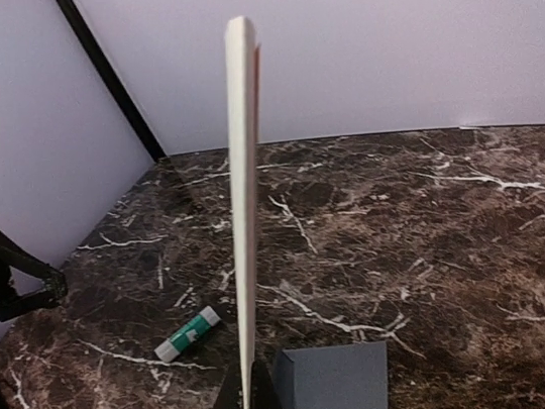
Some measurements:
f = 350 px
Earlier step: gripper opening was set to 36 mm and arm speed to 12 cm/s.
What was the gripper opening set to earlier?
36 mm
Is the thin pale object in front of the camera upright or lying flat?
It is upright.
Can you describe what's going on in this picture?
A thin, pale object stands upright in front of the camera, over a dark brown marbled surface with white veins. A small green-and-white tube lies on the surface, and a plain grey box-like object sits near the bottom. Pale walls rise behind, with a dark strip running down on the left.
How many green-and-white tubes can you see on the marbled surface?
Just one
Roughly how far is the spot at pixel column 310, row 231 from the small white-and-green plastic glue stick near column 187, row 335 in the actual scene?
21.3 centimetres
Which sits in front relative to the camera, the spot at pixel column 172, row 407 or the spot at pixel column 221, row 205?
The spot at pixel column 172, row 407
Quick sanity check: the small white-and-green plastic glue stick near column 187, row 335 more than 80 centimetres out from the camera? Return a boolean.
False
